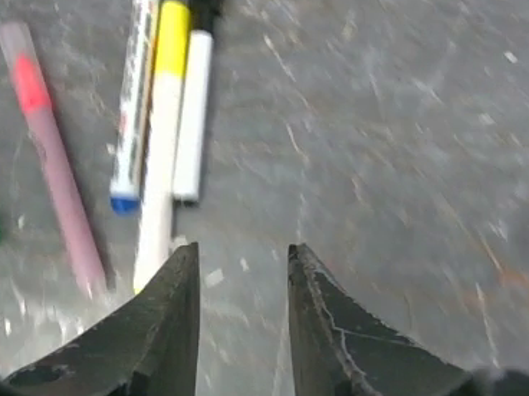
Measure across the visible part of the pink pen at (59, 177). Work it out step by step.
Actual span: about 11.7 cm
Endpoints: (9, 21), (96, 290)
Span in pixels = sqrt((96 - 9)^2 + (290 - 21)^2) = 283 px
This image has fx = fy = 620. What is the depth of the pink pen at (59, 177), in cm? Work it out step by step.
Depth = focal length * actual span / span in pixels = 620 * 11.7 / 283 = 25.6 cm
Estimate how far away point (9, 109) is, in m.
0.264
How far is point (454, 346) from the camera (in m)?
0.237
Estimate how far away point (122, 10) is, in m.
0.264
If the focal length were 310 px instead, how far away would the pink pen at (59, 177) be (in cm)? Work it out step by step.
Depth = focal length * actual span / span in pixels = 310 * 11.7 / 283 = 12.8 cm
